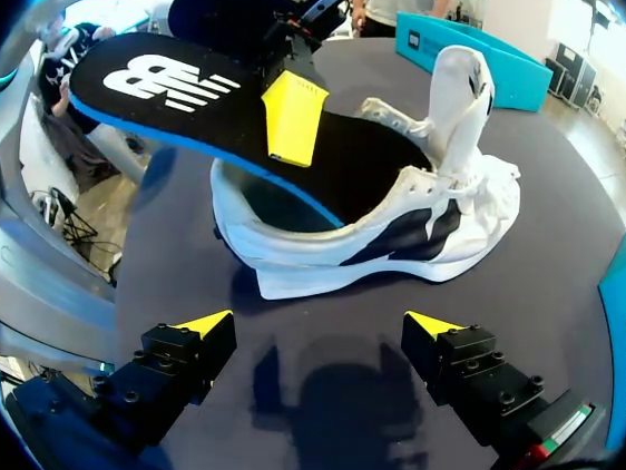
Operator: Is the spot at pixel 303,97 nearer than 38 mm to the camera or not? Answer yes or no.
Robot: no
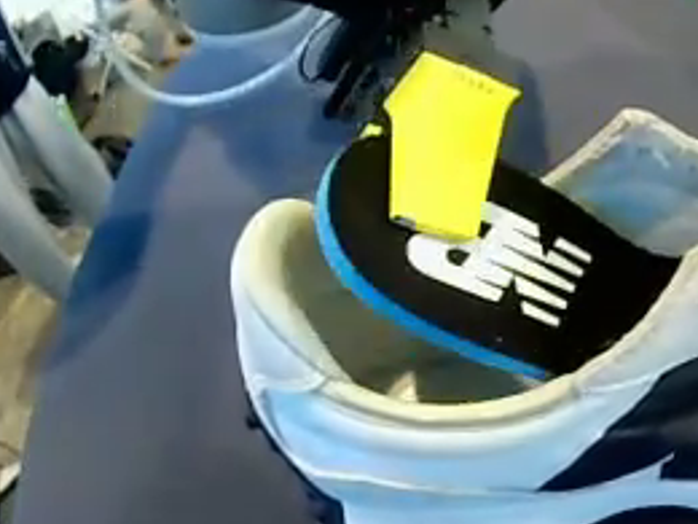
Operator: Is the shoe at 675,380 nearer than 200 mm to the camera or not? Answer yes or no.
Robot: yes
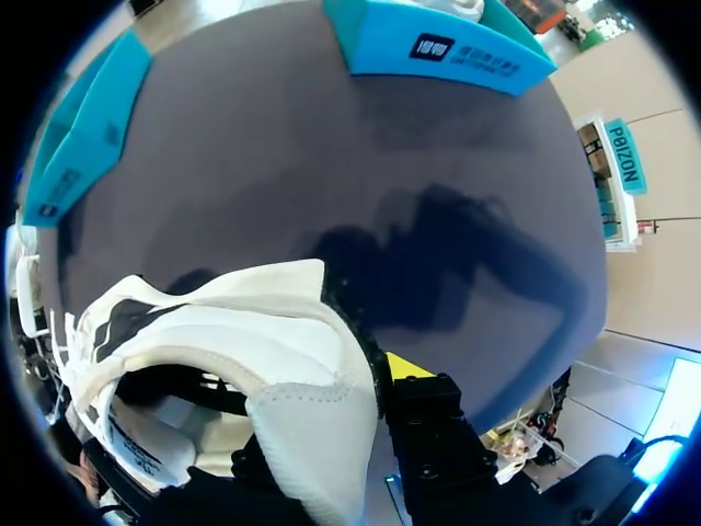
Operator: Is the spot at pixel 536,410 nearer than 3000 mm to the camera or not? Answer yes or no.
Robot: yes
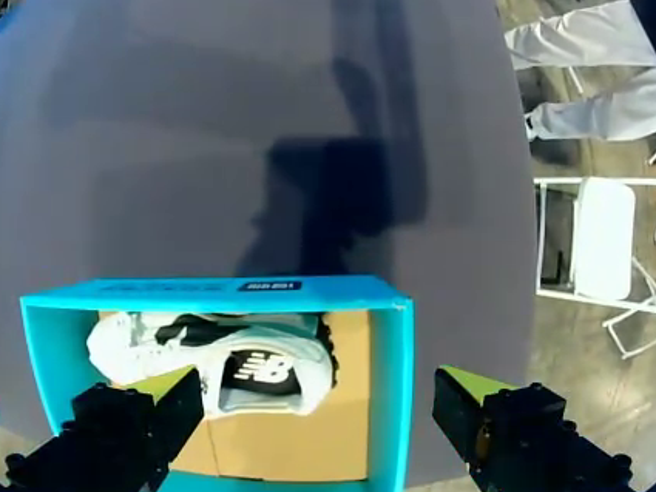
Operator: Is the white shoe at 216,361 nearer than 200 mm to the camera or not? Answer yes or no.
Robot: no
